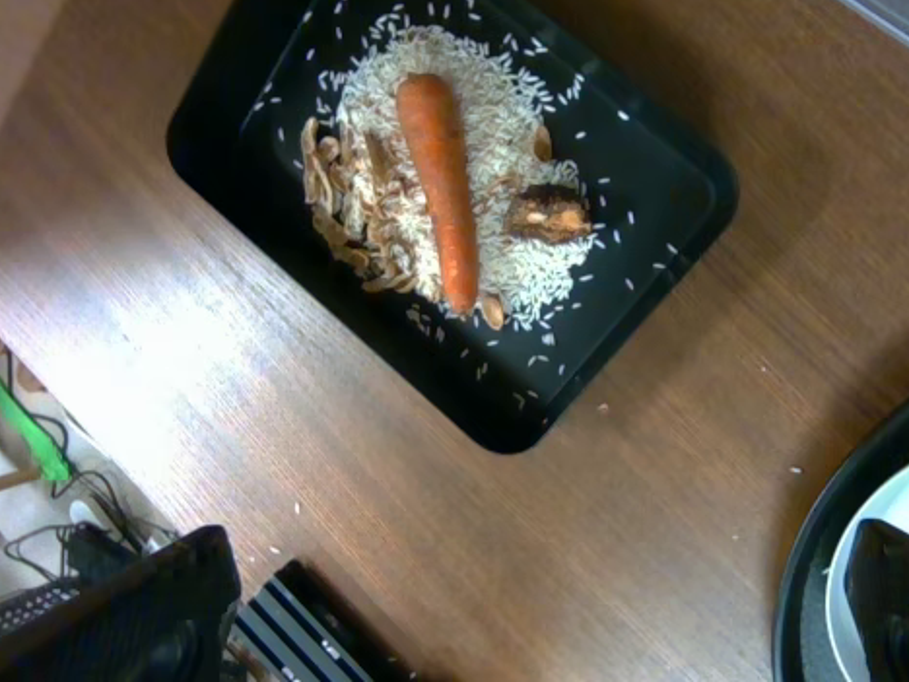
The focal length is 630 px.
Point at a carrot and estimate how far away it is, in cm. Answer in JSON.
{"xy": [426, 107], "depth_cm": 31.9}
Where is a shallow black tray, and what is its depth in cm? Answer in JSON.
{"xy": [255, 92], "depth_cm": 37.0}
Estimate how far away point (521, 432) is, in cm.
36.4
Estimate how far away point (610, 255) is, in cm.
33.8
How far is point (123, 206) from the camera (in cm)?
41.3
